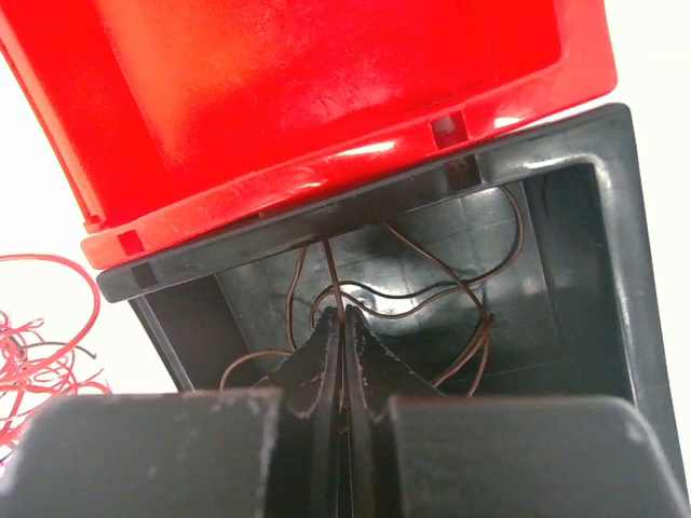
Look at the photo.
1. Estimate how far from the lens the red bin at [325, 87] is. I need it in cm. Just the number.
16.4
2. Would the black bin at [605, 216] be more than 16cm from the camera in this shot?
No.
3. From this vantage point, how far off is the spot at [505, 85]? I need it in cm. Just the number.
8.9
